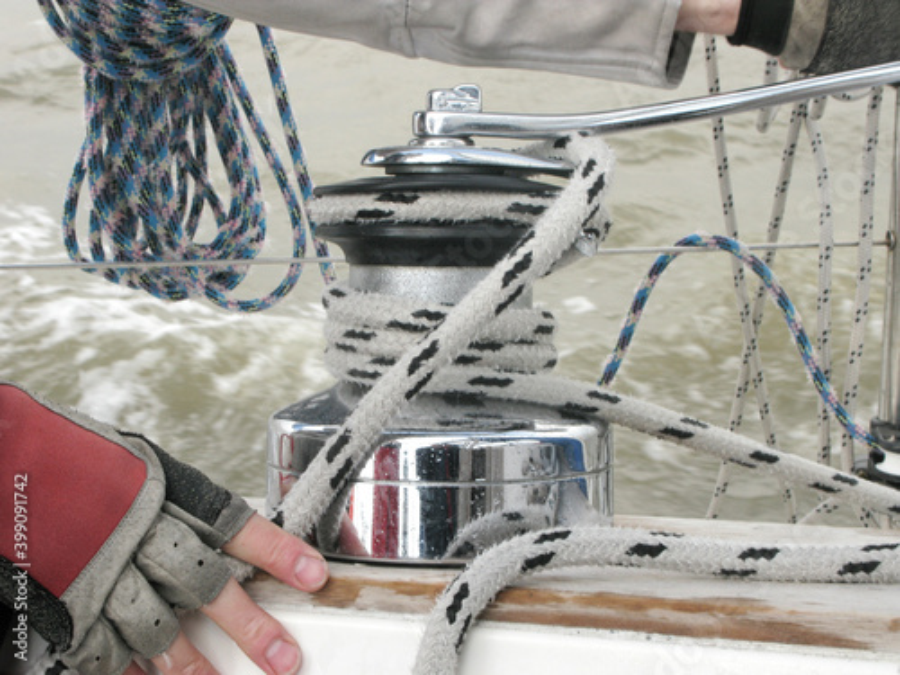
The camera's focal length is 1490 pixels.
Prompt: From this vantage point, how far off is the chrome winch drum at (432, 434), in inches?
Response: 24.3 inches

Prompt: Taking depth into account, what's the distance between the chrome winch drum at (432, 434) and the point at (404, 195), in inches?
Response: 4.0 inches

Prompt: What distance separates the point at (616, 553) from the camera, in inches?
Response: 23.0 inches

